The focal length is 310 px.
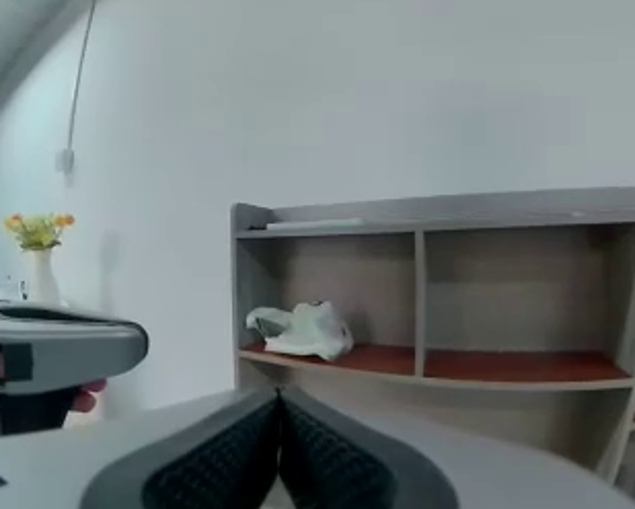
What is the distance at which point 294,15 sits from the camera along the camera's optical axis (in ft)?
2.075

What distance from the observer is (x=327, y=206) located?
60.1 centimetres

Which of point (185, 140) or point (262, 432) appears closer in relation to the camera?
point (262, 432)

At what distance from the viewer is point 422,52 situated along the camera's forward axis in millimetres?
530

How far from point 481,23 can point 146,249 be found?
39.54 inches

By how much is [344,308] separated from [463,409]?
0.291 m

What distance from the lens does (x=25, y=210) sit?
1.268 metres

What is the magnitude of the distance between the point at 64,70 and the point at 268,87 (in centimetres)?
136.0

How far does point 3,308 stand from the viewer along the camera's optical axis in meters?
0.132

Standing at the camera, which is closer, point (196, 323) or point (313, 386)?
point (313, 386)

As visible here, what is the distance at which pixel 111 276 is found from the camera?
91.7 centimetres

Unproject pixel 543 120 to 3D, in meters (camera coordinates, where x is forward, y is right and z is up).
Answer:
(0.457, 0.399, 0.228)

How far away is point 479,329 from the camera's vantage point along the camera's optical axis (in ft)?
1.662

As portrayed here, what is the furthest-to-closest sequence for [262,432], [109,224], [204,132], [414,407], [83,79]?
1. [83,79]
2. [109,224]
3. [204,132]
4. [414,407]
5. [262,432]

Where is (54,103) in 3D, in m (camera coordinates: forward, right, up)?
(1.157, -1.332, 0.770)

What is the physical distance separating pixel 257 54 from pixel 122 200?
0.632 m

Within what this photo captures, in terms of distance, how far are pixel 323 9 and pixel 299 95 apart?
0.227 m

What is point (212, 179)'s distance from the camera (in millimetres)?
737

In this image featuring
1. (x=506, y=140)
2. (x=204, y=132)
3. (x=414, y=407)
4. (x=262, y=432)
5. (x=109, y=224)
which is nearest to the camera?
(x=262, y=432)

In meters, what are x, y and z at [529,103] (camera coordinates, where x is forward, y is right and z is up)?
(0.464, 0.379, 0.260)

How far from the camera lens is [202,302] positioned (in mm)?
758

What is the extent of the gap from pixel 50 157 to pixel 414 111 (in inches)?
63.15
